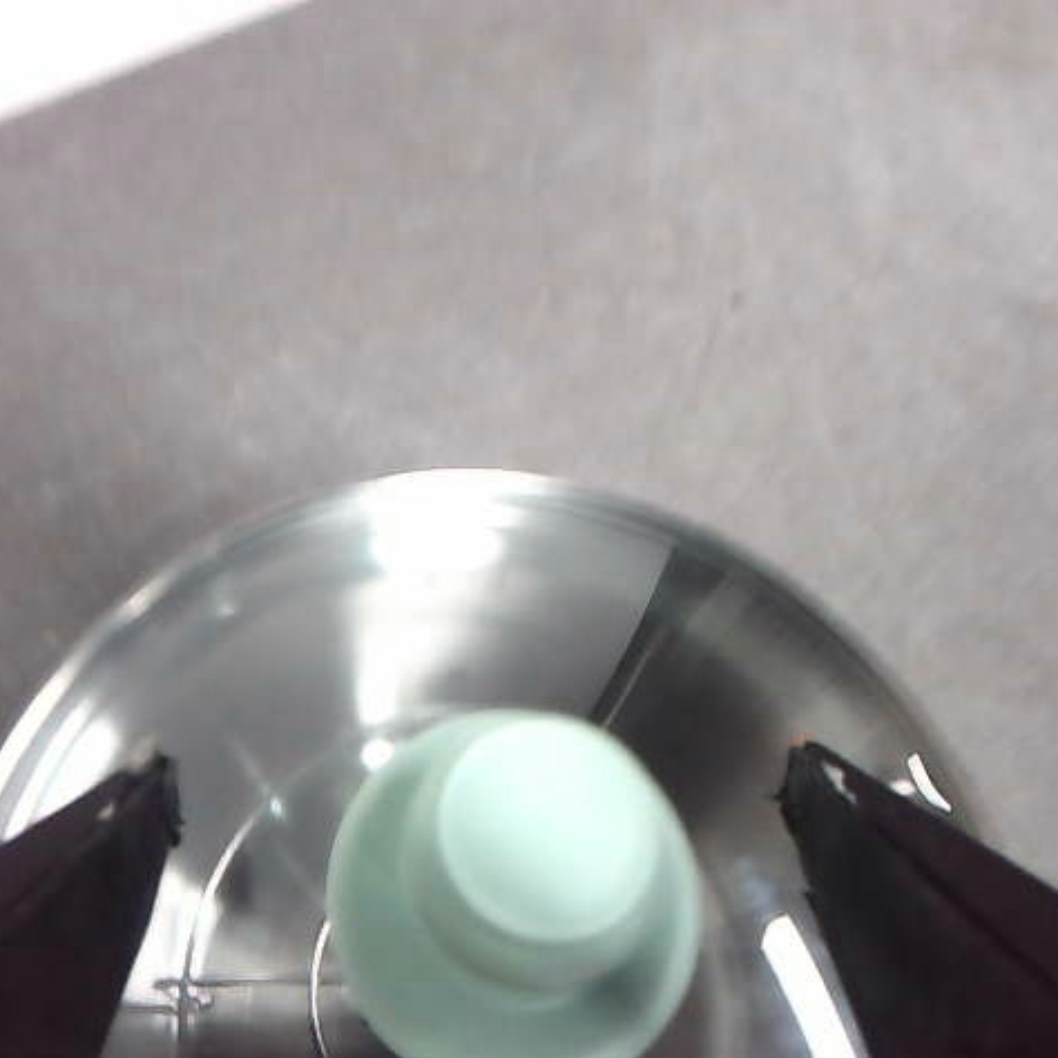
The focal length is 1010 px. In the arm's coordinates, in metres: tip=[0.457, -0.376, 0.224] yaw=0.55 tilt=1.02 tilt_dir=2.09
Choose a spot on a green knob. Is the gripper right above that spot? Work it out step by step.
Green knob: at (516, 882)
Going straight down, the gripper lands at: (491, 780)
Offset right in the image ≈ 0.002 m
Offset up in the image ≈ -0.013 m
Image right, in the arm's axes = (cos(yaw), sin(yaw)) = (cos(0.55), sin(0.55)) = (0.853, 0.523)
Image up, in the arm's axes = (-sin(yaw), cos(yaw)) = (-0.523, 0.853)
Move = offset right × image right + offset up × image up = 0.002 × (0.853, 0.523) + (-0.013) × (-0.523, 0.853) = (0.009, -0.010) m
Target = tip + move = (0.457, -0.376) + (0.009, -0.010) = (0.466, -0.386) m
Distance to move = √(0.009² + (-0.010)²) = 0.013 m
Lined up (within 0.02 m)? 0.013 < 0.02, so yes
